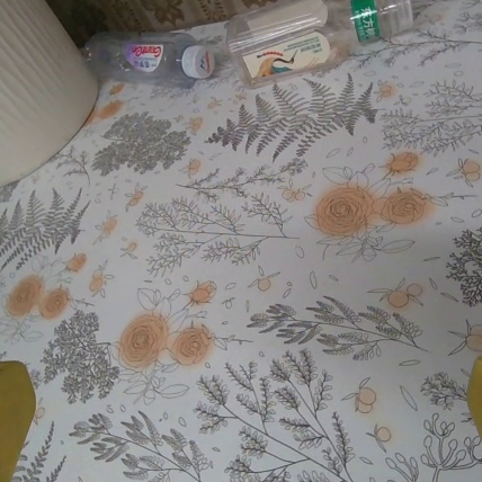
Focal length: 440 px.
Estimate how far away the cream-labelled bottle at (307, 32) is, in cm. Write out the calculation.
Physical size: about 16.1 cm
Opposite edges: (229, 53), (411, 6)
Apparent size = sqrt((411 - 229)^2 + (53 - 6)^2) = 188 px
Depth = focal length * physical size / apparent size = 440 * 16.1 / 188 = 37.7 cm
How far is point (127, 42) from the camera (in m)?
0.49
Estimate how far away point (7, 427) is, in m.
0.09
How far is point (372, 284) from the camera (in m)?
0.28
